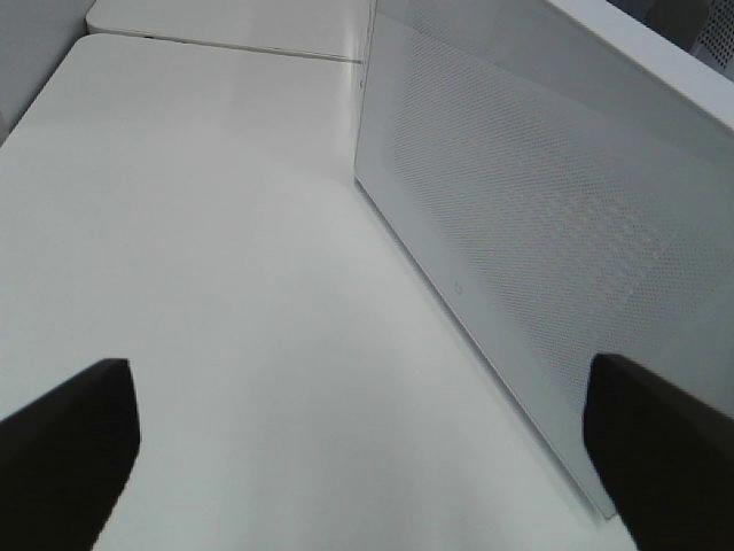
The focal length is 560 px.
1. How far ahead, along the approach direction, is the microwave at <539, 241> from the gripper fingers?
0.206 m.
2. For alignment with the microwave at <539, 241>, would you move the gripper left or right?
Right.
